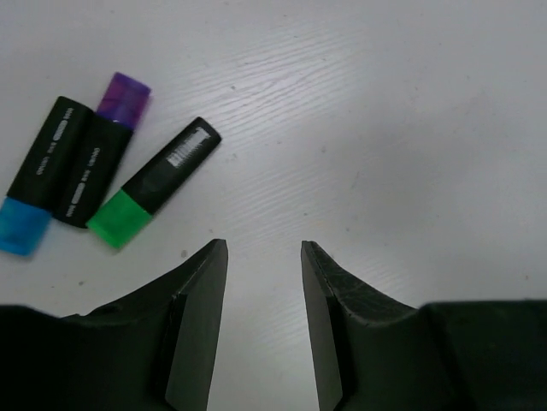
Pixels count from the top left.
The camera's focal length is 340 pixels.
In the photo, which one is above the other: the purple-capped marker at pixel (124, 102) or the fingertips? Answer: the purple-capped marker at pixel (124, 102)
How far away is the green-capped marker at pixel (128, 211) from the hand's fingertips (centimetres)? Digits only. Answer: 11.3
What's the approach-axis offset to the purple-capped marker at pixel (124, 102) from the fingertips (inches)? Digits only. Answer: 4.4
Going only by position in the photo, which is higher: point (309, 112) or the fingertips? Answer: point (309, 112)
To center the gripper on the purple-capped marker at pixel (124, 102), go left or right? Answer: left
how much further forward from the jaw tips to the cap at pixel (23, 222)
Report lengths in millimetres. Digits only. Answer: 43
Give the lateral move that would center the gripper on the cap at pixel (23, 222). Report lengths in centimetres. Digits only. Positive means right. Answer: -15.2
